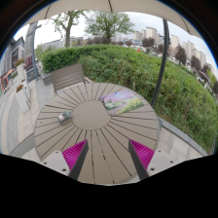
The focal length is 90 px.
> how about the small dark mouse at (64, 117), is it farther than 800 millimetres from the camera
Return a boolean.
False
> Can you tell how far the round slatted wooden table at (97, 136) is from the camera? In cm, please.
39.8 centimetres
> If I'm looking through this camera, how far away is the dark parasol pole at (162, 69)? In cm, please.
71.7 centimetres
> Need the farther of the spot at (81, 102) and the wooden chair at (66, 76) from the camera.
The wooden chair at (66, 76)
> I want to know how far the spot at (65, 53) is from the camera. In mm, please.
2572 millimetres
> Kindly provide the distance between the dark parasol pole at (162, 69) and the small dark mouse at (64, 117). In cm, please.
99.3 centimetres
